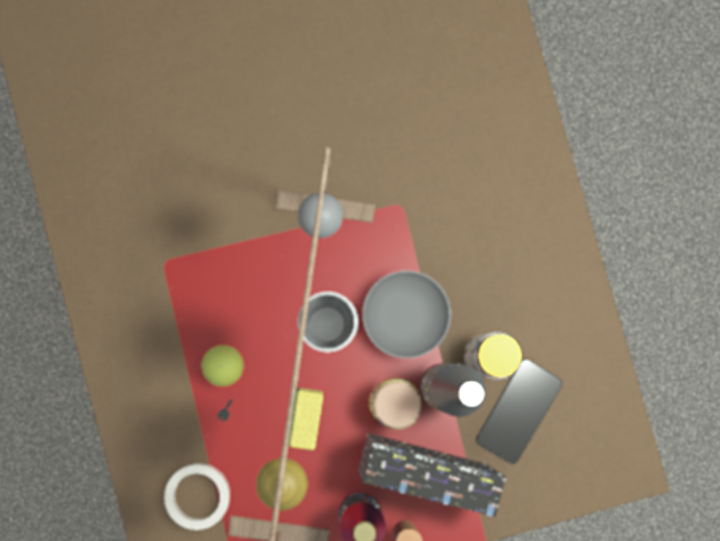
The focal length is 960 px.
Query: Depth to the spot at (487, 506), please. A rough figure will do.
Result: approximately 5 feet
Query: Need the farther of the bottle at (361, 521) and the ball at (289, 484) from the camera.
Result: the bottle
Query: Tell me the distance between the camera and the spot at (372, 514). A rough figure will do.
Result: approximately 5 feet
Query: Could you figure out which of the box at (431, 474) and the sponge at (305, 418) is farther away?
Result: the box
